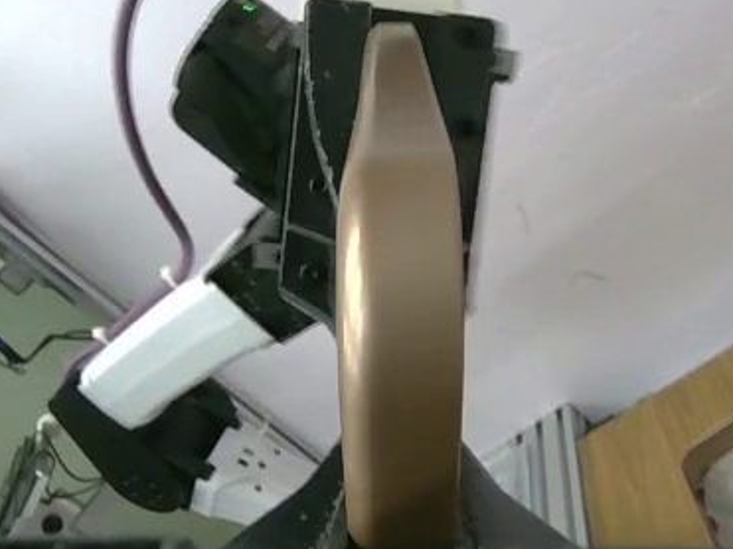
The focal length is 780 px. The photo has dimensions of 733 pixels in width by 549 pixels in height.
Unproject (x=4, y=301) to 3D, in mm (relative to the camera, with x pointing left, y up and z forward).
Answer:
(401, -30, 877)

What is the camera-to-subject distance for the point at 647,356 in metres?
0.82

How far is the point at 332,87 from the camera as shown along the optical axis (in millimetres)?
254

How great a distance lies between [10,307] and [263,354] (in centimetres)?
28.5

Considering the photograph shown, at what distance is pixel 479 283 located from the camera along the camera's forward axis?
815 millimetres

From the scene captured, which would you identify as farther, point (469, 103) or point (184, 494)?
point (184, 494)

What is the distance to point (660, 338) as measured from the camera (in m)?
0.81

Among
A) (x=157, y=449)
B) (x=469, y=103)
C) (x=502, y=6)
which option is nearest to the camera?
(x=469, y=103)

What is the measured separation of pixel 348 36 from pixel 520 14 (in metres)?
0.47

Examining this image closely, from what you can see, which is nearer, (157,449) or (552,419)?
(157,449)

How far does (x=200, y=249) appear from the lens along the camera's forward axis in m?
0.84

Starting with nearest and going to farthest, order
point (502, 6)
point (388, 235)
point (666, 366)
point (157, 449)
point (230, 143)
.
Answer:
point (388, 235)
point (230, 143)
point (157, 449)
point (502, 6)
point (666, 366)

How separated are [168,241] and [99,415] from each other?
1.124ft

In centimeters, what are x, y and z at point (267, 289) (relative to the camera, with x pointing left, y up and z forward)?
(5.1, -0.8, 40.9)

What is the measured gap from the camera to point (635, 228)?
0.76 meters

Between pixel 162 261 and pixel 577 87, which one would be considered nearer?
pixel 577 87

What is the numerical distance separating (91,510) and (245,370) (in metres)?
0.24

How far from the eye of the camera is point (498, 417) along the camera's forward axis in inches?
35.28

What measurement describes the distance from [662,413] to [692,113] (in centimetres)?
28.8

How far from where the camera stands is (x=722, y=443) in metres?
0.59

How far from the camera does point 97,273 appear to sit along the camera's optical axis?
0.89 meters

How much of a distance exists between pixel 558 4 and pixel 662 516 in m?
0.45

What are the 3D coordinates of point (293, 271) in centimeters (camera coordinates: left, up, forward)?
(2.5, 0.1, 26.9)
